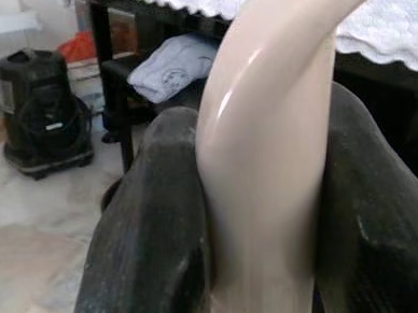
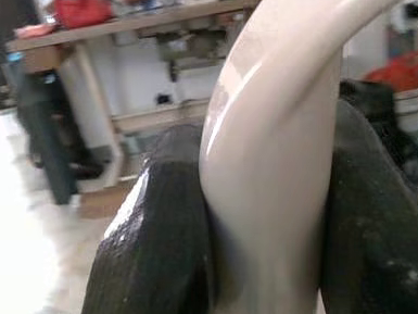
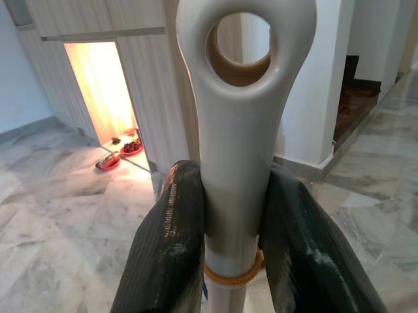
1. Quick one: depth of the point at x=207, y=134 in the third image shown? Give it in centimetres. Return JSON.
{"value_cm": 7.0}
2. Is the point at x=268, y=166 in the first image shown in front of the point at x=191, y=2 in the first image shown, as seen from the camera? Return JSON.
{"value": true}
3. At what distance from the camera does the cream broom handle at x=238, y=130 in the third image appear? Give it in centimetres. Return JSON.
{"value_cm": 6.5}
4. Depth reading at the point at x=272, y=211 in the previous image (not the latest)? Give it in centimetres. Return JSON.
{"value_cm": 6.4}
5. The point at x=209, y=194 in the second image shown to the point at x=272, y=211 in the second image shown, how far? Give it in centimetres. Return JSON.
{"value_cm": 1.0}
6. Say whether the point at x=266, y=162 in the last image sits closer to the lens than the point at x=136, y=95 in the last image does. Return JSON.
{"value": true}
